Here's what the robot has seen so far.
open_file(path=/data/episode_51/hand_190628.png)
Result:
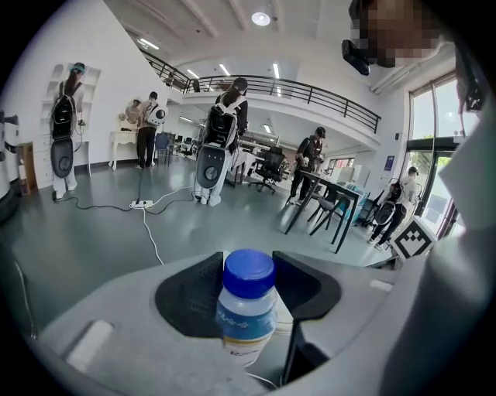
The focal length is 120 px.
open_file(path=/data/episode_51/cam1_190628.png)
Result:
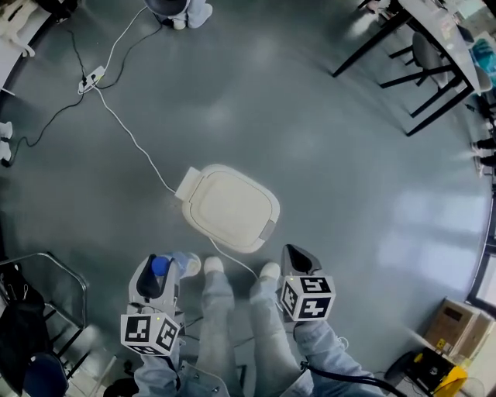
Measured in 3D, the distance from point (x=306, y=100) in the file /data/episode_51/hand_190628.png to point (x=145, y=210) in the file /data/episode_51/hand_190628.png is 4.95 m.
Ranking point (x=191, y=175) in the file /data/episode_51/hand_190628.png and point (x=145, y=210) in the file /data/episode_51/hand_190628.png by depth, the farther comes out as point (x=191, y=175) in the file /data/episode_51/hand_190628.png.
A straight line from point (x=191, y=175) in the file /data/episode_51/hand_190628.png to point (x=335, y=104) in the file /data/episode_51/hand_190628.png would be 4.95 m long.
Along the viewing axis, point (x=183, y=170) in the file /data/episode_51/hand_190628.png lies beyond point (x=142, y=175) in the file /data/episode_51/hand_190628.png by 1.01 m.
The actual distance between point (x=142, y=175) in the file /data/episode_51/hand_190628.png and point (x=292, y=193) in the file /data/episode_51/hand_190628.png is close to 2.97 m.
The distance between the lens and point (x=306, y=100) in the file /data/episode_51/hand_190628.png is 3.02 m.
